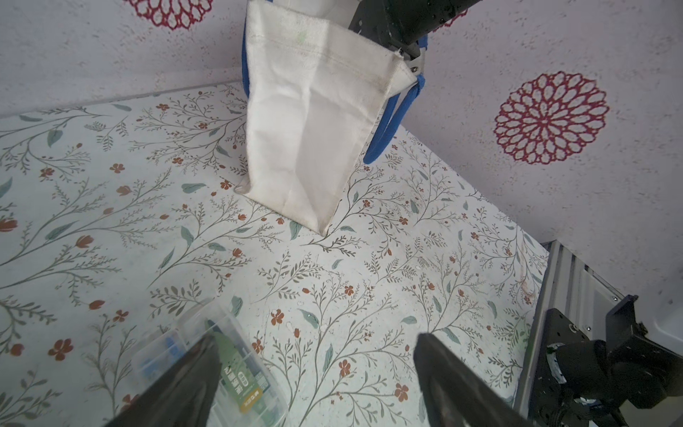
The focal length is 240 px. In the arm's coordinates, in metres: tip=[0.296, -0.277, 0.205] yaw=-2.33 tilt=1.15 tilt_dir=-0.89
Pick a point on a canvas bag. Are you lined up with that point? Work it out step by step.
Canvas bag: at (323, 77)
Going straight down, the gripper lands at: (272, 385)
Offset right in the picture ≈ 0.000 m
Offset up in the picture ≈ 0.212 m
Picture right, in the arm's axes = (cos(yaw), sin(yaw)) = (cos(-2.33), sin(-2.33)) = (-0.688, -0.725)
Picture up, in the arm's axes = (-sin(yaw), cos(yaw)) = (0.725, -0.688)
Move = offset right × picture right + offset up × picture up = 0.000 × (-0.688, -0.725) + 0.212 × (0.725, -0.688) = (0.154, -0.146) m
New position = tip + move = (0.296, -0.277) + (0.154, -0.146) = (0.450, -0.423) m
Length of the move = √(0.154² + (-0.146)²) = 0.212 m
Lined up (within 0.02 m)? 0.212 ≥ 0.02, so no
